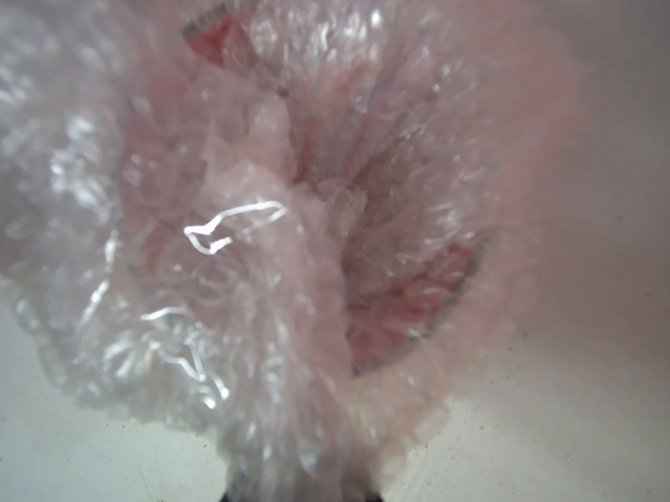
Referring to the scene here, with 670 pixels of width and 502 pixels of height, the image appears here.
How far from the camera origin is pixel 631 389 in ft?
0.49

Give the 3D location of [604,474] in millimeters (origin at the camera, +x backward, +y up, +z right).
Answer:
(-150, -101, 129)

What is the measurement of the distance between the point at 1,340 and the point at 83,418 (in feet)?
0.28

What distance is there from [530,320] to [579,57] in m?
0.12

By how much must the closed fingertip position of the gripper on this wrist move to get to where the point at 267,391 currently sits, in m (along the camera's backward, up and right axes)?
(0.036, 0.023, -0.006)

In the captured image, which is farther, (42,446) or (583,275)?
(42,446)

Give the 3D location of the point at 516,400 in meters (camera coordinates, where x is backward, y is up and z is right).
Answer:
(-0.152, -0.071, 0.091)

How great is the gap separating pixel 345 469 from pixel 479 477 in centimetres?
13.0

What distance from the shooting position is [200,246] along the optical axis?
58 millimetres

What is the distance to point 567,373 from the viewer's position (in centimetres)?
15.0

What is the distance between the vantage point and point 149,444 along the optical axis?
0.565 ft

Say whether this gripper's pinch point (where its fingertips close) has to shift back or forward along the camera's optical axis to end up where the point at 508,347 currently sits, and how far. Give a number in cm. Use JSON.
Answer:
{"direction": "forward", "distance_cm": 5.7}

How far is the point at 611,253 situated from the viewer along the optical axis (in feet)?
0.48

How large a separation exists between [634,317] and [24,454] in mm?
381

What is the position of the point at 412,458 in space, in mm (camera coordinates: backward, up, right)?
(-157, -105, 41)

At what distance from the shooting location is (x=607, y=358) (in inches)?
5.85

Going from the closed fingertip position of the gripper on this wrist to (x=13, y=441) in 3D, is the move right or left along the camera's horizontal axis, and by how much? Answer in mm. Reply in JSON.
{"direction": "left", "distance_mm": 225}

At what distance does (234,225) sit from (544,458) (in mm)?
187

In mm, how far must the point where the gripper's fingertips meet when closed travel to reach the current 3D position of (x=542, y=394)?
126

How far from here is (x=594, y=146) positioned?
14.7 cm

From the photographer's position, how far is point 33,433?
7.09 inches

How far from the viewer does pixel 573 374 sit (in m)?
0.15

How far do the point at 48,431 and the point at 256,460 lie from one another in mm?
226

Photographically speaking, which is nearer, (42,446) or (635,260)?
(635,260)

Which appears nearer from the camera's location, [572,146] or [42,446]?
[572,146]
